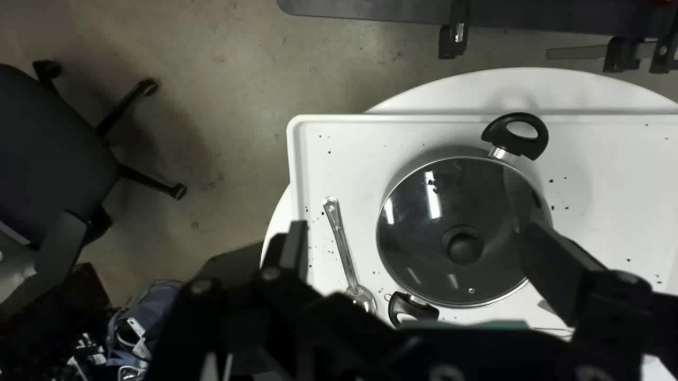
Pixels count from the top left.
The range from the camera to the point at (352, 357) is 0.08 m.
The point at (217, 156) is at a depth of 1.78 m.
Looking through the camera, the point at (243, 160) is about 1.75 m away.
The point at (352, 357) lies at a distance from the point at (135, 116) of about 1.99 m.
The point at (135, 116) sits 1.79 m from the camera.
